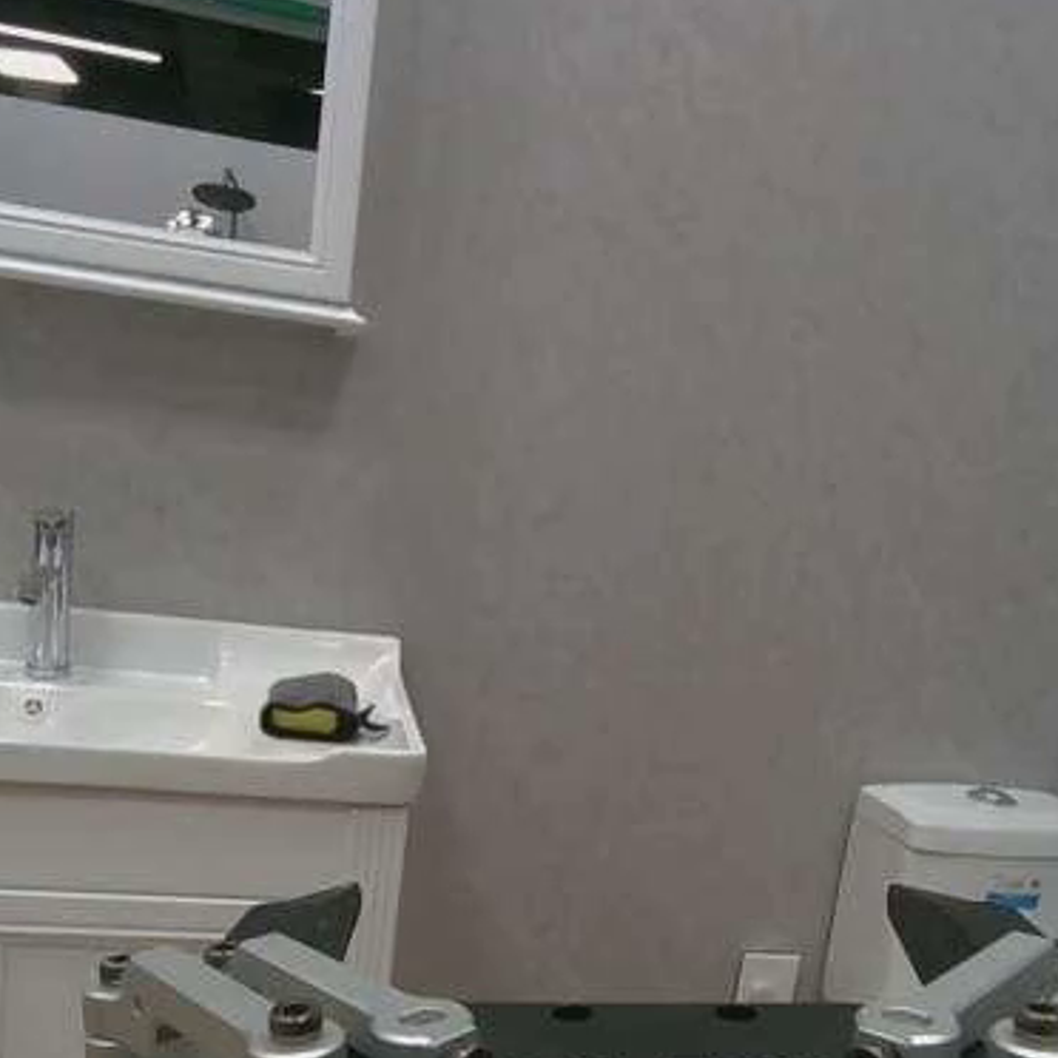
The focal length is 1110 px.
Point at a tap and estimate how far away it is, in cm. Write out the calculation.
Location: (46, 587)
Opposite edges: (46, 510), (46, 678)
Apparent size = 678 - 510 = 168 px
True size ≈ 19.4 cm
Depth = focal length * true size / apparent size = 1110 * 19.4 / 168 = 128.2 cm
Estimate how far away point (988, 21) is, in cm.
147.4
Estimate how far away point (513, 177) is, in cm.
137.7
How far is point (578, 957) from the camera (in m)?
1.574
